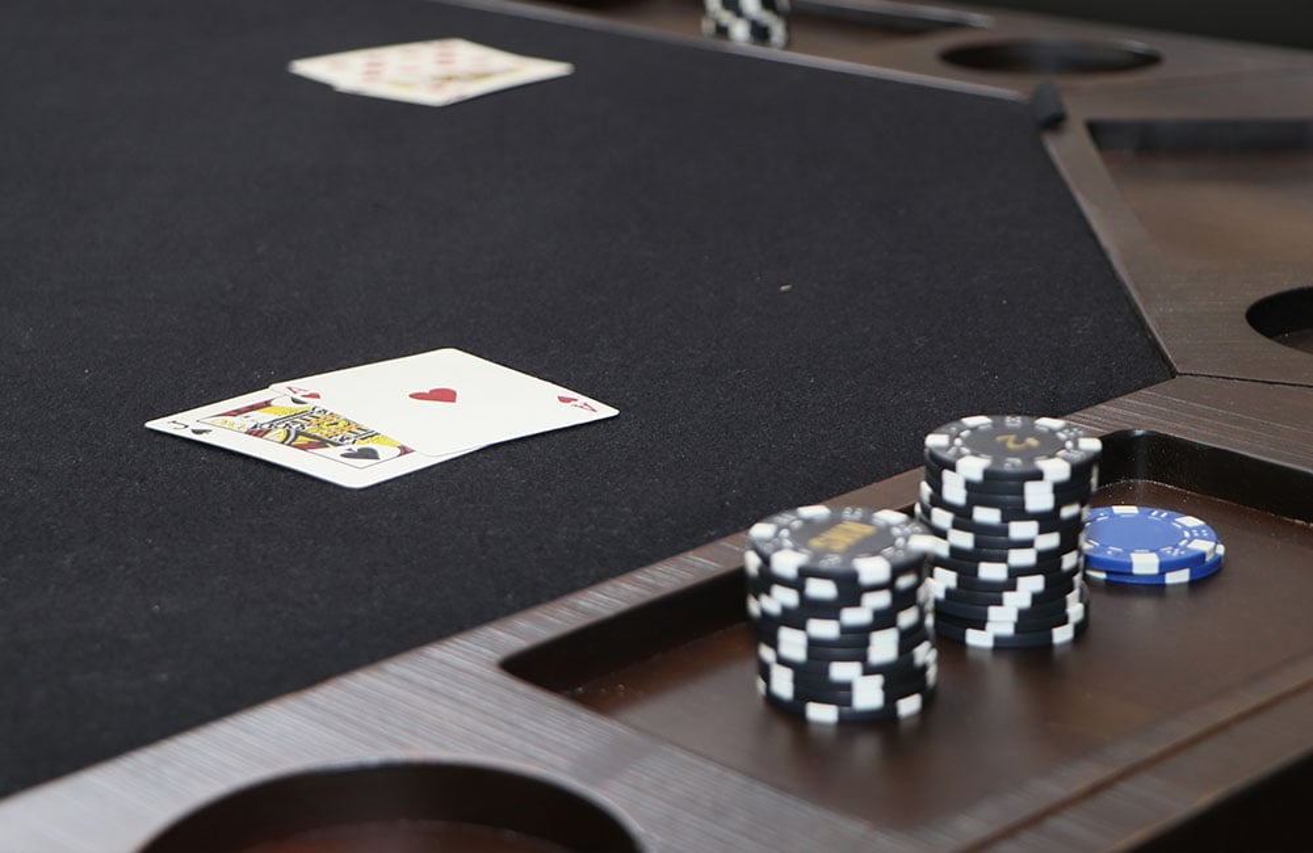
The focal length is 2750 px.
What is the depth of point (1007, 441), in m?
0.574
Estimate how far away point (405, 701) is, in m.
0.541
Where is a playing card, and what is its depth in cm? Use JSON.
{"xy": [449, 399], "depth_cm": 71.1}
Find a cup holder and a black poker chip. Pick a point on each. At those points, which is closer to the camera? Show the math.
Cup holder: at (1053, 57), depth ≈ 119.5 cm
Black poker chip: at (1014, 449), depth ≈ 57.0 cm
Comparison: 57.0 < 119.5
Closer: black poker chip
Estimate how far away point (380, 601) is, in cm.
59.2
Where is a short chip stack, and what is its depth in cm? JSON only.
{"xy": [1009, 528], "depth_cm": 56.2}
